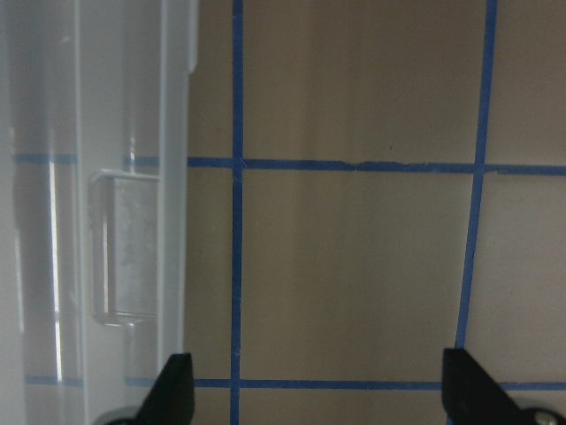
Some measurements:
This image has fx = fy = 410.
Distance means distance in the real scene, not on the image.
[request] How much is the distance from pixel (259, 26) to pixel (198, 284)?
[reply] 26.1 cm
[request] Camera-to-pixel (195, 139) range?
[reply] 40.0 cm
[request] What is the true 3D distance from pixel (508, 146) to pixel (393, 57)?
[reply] 14.4 cm
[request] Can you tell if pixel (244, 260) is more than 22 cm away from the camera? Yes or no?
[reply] yes
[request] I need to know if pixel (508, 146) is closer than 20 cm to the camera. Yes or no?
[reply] no
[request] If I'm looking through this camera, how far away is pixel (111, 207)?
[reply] 41.2 cm
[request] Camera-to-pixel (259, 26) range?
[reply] 38.1 cm
